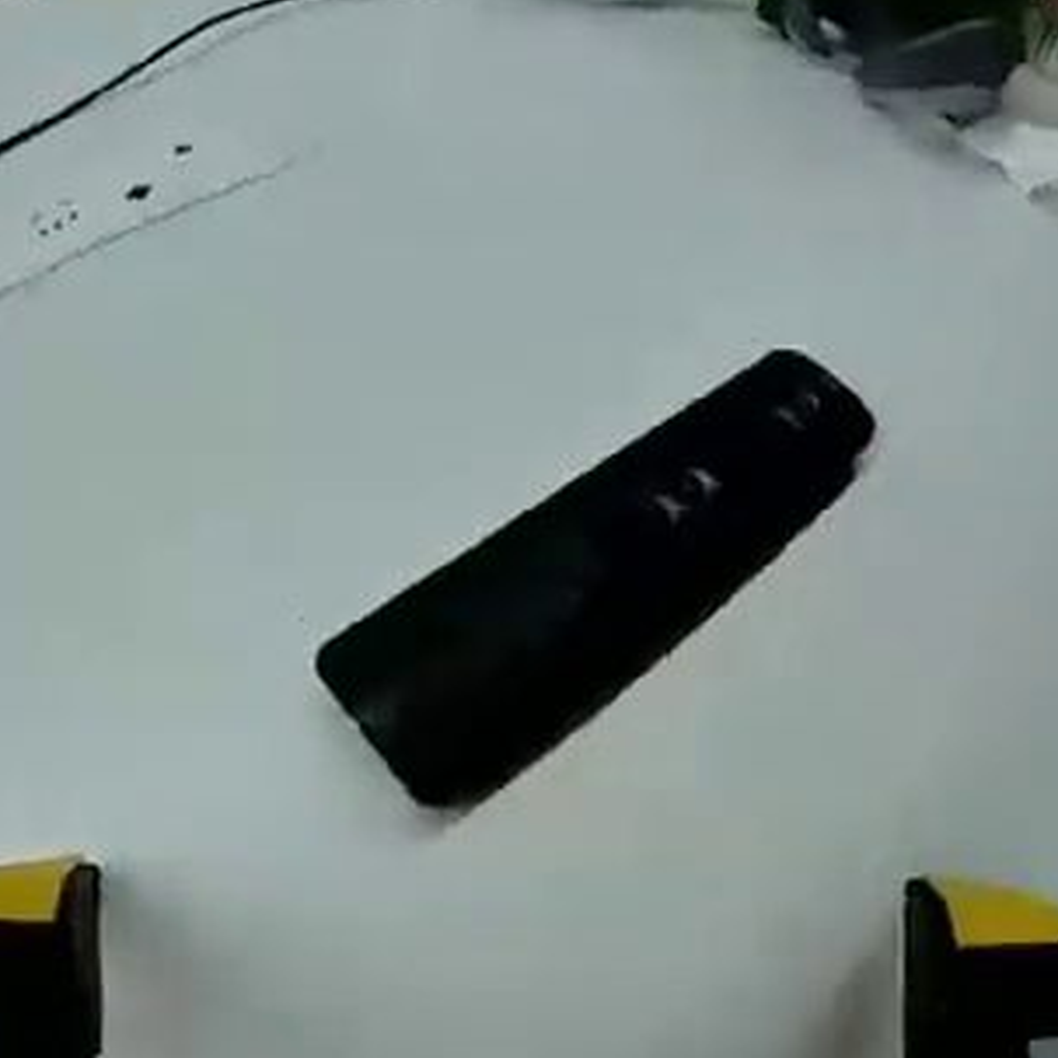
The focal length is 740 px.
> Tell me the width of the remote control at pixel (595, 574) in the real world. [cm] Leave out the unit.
4.3
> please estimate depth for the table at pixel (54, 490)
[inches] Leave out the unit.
6.3
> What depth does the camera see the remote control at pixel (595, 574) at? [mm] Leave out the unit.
148
